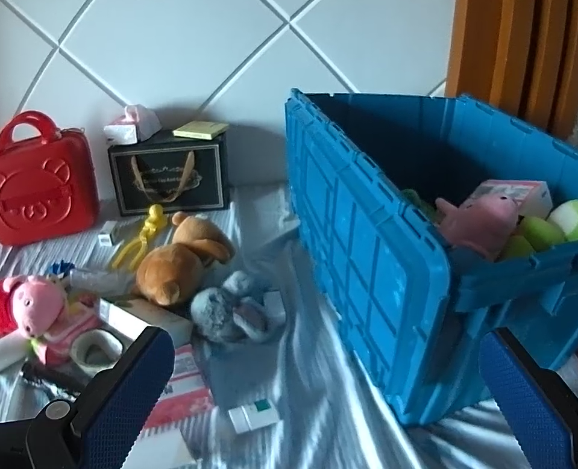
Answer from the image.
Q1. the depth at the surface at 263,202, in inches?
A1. 36.5

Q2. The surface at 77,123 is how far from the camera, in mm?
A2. 841

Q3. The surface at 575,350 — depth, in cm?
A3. 41.9

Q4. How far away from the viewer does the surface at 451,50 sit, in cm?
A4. 83.2

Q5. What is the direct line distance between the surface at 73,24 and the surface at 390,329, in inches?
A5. 37.7

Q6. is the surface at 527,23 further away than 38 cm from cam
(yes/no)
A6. yes

